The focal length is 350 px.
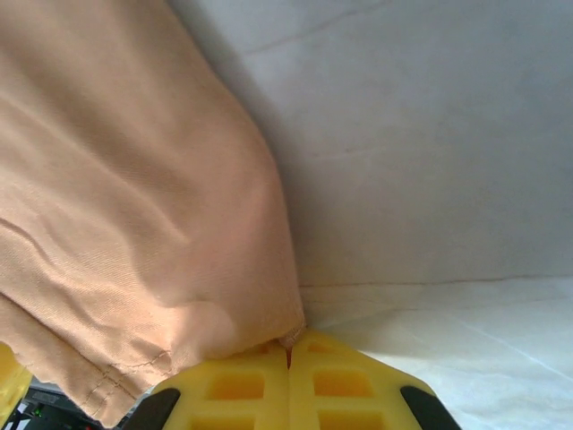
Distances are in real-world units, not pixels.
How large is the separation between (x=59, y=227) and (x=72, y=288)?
0.028m

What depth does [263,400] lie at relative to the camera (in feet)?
0.196

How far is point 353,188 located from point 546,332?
0.154 feet

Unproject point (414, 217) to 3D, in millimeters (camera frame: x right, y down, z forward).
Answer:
(21, 0, 55)

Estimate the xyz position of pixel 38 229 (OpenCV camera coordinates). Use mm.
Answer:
(-62, 3, 89)

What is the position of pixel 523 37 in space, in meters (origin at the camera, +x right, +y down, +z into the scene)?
(0.024, -0.018, 0.035)

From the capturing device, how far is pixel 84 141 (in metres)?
0.062

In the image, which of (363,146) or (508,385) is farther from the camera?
(508,385)

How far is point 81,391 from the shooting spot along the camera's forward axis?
141mm

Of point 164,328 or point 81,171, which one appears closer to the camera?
point 81,171

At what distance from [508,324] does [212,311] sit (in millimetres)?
58

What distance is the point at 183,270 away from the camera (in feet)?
0.243

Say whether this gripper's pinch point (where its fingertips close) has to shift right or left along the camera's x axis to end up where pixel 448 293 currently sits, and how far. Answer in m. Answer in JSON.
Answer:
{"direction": "right", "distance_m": 0.030}

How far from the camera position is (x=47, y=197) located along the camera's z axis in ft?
0.251

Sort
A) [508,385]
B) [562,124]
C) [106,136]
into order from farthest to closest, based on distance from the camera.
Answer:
[508,385] → [106,136] → [562,124]

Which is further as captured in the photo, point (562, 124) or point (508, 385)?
point (508, 385)

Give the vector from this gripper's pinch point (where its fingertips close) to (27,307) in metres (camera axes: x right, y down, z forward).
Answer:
(-0.091, -0.003, 0.030)

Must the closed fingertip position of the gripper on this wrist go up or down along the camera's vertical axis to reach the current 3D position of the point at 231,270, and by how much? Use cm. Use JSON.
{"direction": "up", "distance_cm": 2.4}

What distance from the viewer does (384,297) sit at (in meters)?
0.072

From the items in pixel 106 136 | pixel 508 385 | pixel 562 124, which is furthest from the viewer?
pixel 508 385

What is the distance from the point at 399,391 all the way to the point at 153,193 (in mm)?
56

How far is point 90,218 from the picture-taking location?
7.5 cm

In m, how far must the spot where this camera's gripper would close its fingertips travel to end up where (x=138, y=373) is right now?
0.065

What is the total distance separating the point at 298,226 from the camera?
0.065 m

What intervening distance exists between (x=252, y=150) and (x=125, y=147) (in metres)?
0.024

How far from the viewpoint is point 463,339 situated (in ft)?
0.242
